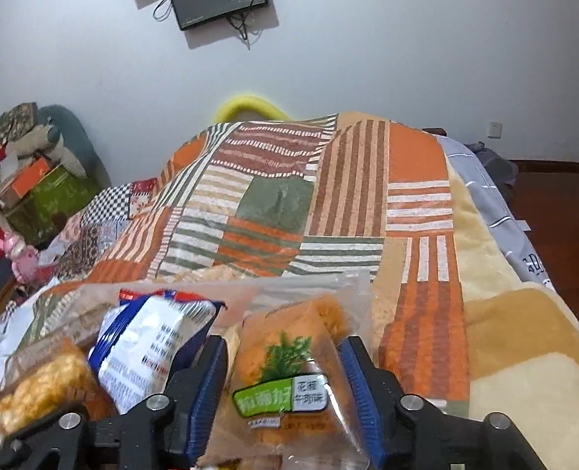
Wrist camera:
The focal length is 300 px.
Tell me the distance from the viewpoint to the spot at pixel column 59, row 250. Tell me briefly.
Depth: 86.0 cm.

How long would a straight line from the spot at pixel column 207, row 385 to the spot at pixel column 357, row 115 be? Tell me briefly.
Approximately 64.2 cm.

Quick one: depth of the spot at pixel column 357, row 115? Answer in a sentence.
The spot at pixel column 357, row 115 sits about 61.8 cm away.

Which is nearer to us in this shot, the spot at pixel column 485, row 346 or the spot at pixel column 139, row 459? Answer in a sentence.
The spot at pixel column 139, row 459 is nearer.

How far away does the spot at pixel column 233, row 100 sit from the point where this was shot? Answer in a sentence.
The camera is 130.6 cm from the spot at pixel column 233, row 100.

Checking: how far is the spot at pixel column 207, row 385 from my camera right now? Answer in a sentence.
The camera is 8.1 cm from the spot at pixel column 207, row 385.

